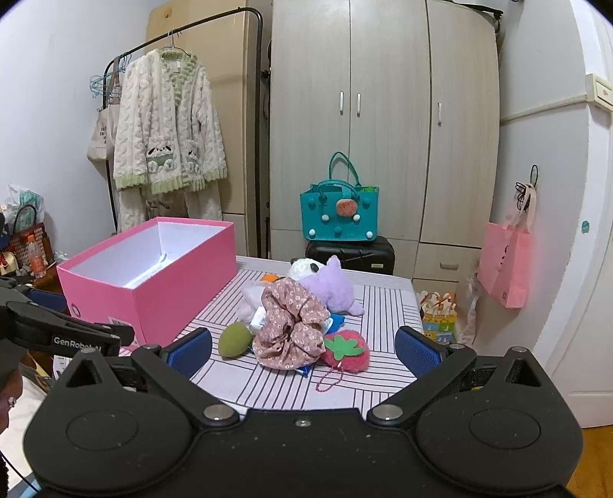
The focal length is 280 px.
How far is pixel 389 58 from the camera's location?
92.3 centimetres

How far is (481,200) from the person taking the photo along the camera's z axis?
1085 millimetres

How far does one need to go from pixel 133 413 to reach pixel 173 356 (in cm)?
4.0

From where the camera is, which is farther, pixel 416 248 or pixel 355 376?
pixel 416 248

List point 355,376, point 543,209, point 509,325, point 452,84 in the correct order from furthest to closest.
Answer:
point 452,84 → point 509,325 → point 543,209 → point 355,376

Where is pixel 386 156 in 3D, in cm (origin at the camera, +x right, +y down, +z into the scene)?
(35.6, -46.9, 110.6)

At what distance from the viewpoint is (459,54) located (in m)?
0.839

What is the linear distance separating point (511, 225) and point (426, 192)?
0.410 meters

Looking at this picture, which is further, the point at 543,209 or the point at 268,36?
the point at 268,36

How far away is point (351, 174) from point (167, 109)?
82.6cm

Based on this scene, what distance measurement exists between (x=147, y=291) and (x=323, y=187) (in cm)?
94.9

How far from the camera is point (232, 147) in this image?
130.9 centimetres

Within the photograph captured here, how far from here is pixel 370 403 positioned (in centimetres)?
29.0

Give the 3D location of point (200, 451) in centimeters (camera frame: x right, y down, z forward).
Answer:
(-1.9, 3.5, 4.4)

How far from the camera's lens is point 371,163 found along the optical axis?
44.50 inches

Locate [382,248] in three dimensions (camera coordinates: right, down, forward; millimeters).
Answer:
(314, -74, 1084)

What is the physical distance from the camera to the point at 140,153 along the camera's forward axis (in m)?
0.883

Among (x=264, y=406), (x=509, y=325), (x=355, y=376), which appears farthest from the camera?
(x=509, y=325)

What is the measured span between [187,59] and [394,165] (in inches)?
40.99

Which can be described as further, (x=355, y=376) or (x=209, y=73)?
(x=209, y=73)

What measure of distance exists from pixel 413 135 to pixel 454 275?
2.266 feet

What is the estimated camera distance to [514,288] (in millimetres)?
745

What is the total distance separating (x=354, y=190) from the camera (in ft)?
3.416
